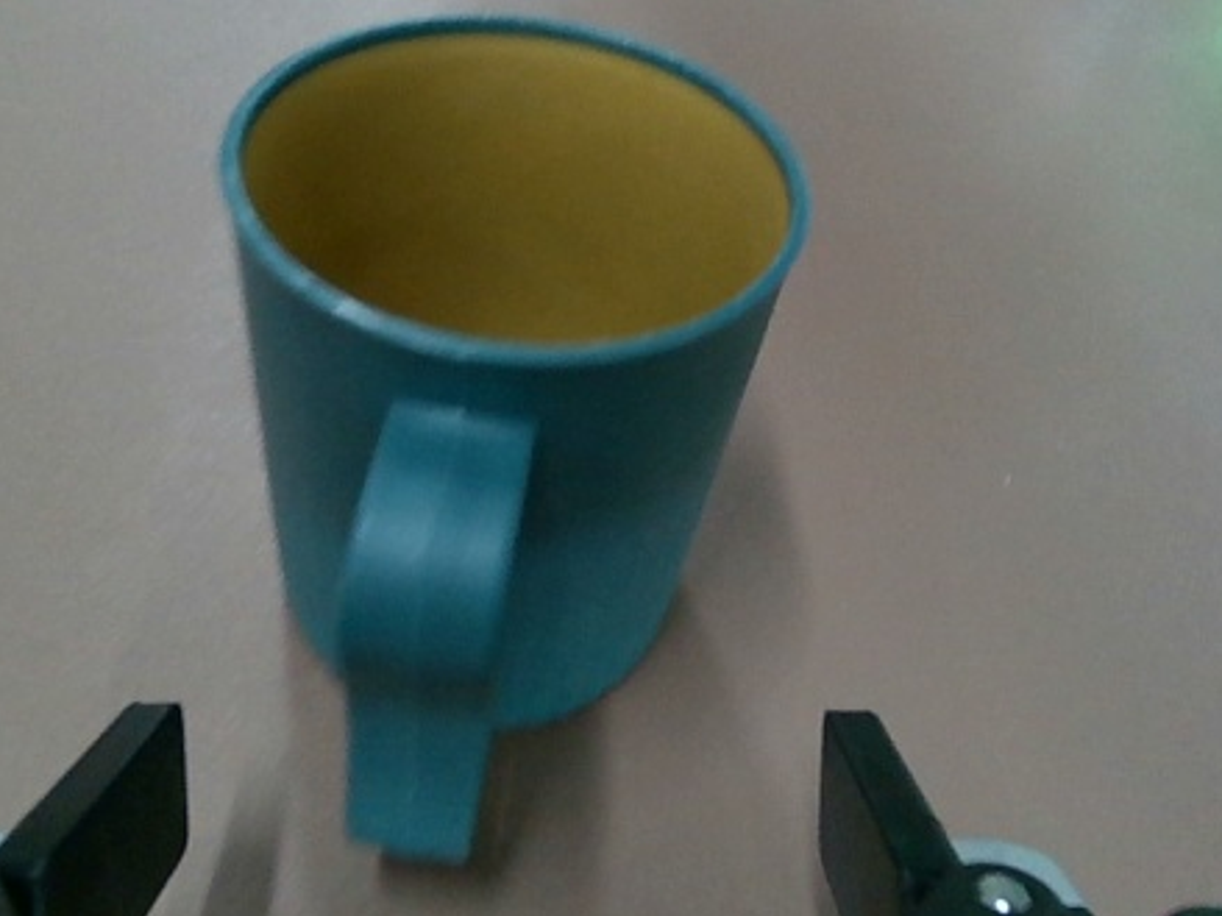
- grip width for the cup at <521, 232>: 7.0 cm
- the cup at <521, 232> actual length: 11.6 cm
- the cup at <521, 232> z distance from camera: 19.9 cm
